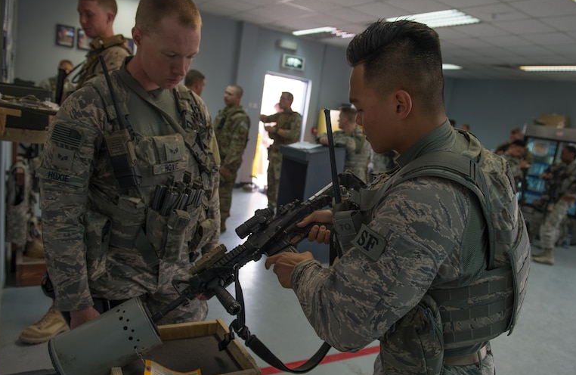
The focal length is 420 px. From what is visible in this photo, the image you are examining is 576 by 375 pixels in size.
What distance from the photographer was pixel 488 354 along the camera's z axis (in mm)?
1146

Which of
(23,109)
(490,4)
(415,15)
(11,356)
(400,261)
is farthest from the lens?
(415,15)

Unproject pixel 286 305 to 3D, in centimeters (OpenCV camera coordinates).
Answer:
(-1, 98, 348)

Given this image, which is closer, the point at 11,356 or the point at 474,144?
the point at 474,144

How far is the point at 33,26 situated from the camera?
21.1 feet

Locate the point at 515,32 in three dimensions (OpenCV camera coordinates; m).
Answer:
(3.30, -2.24, 6.13)

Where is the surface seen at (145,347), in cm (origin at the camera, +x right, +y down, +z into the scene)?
(-38, 42, 111)

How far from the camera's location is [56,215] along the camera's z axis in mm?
1327

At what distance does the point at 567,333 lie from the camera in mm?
3768

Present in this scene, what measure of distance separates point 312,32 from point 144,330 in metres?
8.09

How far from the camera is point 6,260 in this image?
11.1 ft

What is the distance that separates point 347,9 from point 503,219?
5937mm

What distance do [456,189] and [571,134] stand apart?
338 inches

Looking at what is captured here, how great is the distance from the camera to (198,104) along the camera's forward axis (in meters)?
1.72

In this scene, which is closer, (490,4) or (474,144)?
(474,144)

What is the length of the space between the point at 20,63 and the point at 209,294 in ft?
22.0

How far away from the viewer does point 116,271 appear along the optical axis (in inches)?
58.8

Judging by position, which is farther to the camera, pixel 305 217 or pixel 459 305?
pixel 305 217

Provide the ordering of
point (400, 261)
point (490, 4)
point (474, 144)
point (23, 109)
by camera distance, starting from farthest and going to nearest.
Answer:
point (490, 4)
point (23, 109)
point (474, 144)
point (400, 261)

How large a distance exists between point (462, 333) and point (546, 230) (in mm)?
6191

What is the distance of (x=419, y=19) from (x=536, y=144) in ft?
13.3

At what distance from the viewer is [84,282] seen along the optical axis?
137cm

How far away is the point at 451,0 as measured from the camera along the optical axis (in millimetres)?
5031
